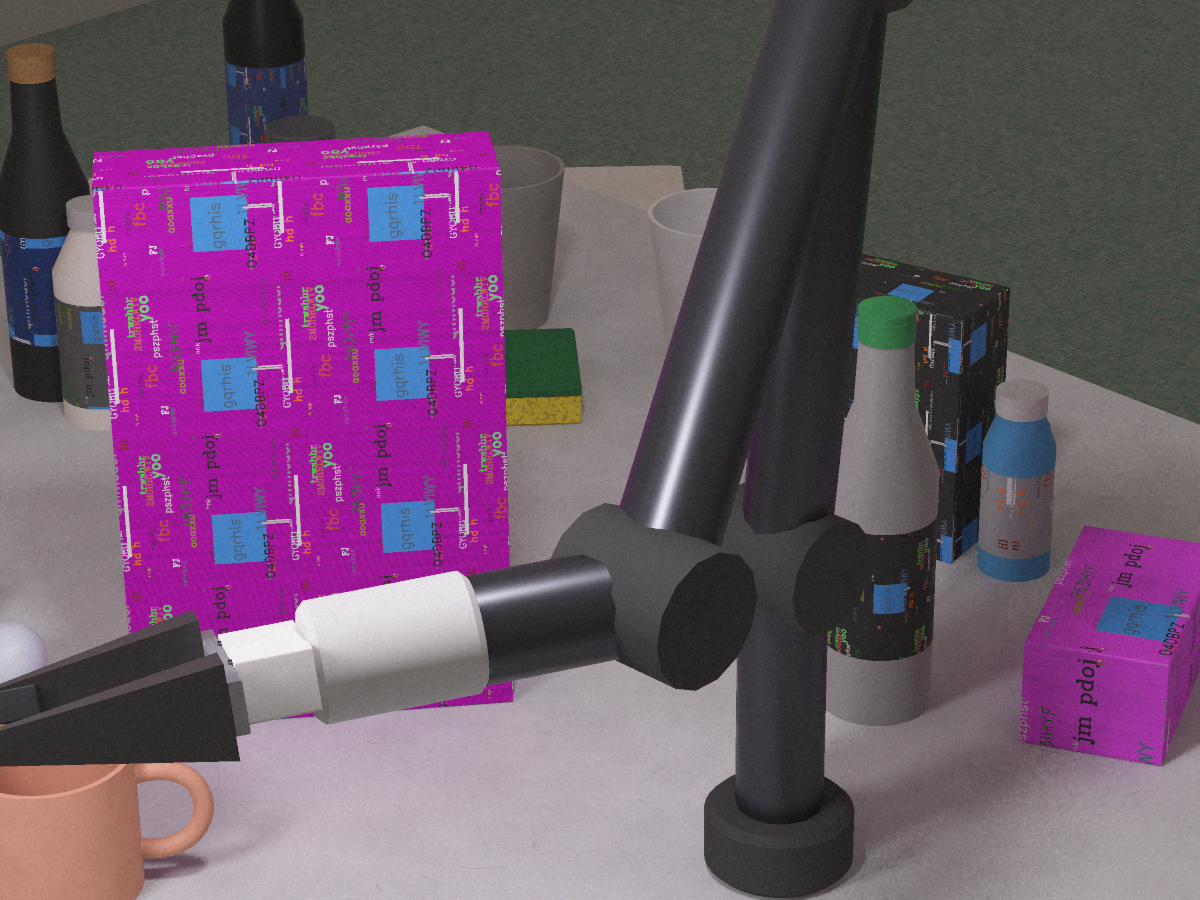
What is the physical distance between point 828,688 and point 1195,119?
137.68 inches

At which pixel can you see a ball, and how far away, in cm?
(20, 651), 174.3 cm

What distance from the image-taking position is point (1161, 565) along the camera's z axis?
175.8 centimetres

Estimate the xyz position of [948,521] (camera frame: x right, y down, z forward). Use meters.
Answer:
(0.204, 0.042, 1.881)

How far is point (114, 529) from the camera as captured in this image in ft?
6.375

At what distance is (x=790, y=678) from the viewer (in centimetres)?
153.8

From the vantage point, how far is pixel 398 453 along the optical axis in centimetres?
167.8

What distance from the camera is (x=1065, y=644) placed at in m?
1.679

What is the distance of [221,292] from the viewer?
1627mm

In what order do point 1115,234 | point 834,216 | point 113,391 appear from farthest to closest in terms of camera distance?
1. point 1115,234
2. point 113,391
3. point 834,216

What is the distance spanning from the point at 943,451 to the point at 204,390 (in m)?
0.457

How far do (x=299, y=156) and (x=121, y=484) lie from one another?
19.4 centimetres

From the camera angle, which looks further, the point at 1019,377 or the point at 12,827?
the point at 1019,377

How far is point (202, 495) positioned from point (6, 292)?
1.552ft

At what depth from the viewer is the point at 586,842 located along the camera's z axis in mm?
1625

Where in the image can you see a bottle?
[895,525]

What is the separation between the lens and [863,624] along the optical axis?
1.701m

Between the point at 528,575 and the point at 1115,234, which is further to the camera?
the point at 1115,234

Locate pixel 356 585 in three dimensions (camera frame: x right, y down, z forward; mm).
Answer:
(-129, 72, 1708)
